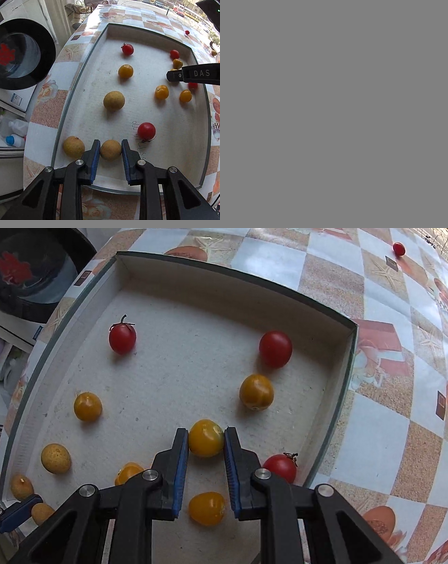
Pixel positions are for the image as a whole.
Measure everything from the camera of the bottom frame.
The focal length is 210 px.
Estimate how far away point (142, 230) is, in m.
0.22
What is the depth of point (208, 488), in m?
0.12
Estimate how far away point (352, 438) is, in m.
0.12
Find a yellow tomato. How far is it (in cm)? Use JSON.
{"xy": [206, 437], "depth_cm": 11.5}
